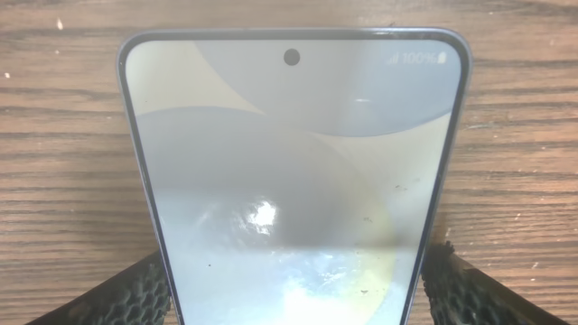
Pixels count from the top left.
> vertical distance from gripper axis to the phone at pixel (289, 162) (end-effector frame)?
Up: 0.040 m
